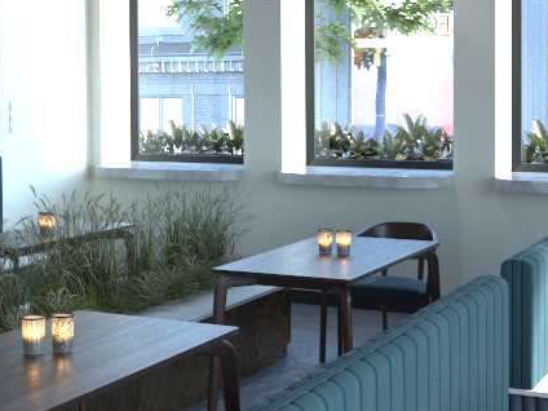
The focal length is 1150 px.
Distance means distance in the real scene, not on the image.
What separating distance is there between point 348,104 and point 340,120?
0.48ft

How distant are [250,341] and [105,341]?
8.61ft

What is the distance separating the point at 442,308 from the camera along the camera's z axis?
11.7 ft

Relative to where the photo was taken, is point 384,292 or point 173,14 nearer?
point 384,292

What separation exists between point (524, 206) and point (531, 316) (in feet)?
11.7

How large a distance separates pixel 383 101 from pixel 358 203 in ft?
2.93

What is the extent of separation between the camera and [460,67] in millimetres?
8123

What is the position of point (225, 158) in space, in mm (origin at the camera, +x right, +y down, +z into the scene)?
(-401, -389, 9453)

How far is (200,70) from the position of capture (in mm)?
9485

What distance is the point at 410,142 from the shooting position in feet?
29.0

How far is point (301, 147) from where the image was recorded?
357 inches

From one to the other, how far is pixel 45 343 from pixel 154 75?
600 cm

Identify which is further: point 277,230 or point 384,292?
point 277,230

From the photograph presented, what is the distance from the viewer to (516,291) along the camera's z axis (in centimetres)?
458

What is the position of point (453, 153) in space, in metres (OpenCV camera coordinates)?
(1.32, -0.40, 8.71)

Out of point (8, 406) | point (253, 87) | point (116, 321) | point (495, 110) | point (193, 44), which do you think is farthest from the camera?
point (193, 44)

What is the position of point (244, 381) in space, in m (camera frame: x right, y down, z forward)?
(-0.17, 0.97, 6.43)

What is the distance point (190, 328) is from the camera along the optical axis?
13.6 feet

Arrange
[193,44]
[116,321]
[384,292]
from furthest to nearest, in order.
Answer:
[193,44] > [384,292] > [116,321]

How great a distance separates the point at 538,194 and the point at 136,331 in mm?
4545

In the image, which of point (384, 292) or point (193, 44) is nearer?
point (384, 292)

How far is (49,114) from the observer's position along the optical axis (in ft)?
29.0

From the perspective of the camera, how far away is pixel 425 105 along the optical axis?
8.76 meters
